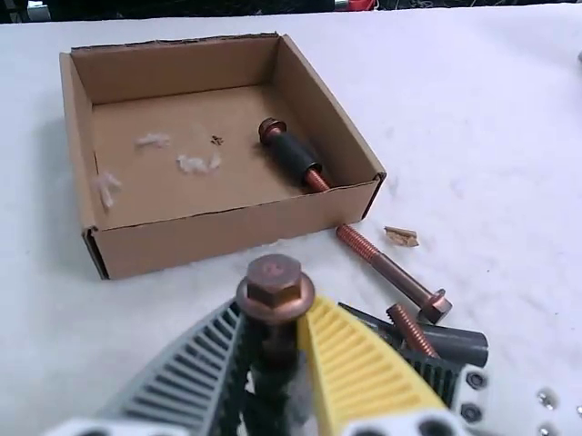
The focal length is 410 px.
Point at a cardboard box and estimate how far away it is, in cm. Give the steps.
Position in the image: (227, 223)
Endpoints: (73, 167), (352, 124)
Size in the image = √((352 - 73)² + (167 - 124)²) = 282 px
Actual size ≈ 15.9 cm
Depth = focal length · actual size / size in the image = 410 · 15.9 / 282 = 23.1 cm
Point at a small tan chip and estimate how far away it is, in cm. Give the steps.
Position in the image: (400, 237)
Endpoints: (385, 234), (417, 240)
Size in the image = √((417 - 385)² + (240 - 234)²) = 33 px
Actual size ≈ 1.9 cm
Depth = focal length · actual size / size in the image = 410 · 1.9 / 33 = 23.6 cm
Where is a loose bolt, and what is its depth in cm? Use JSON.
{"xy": [386, 270], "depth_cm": 23.0}
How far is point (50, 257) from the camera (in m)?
0.224
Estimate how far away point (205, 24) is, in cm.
39.3
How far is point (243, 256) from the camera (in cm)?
23.9
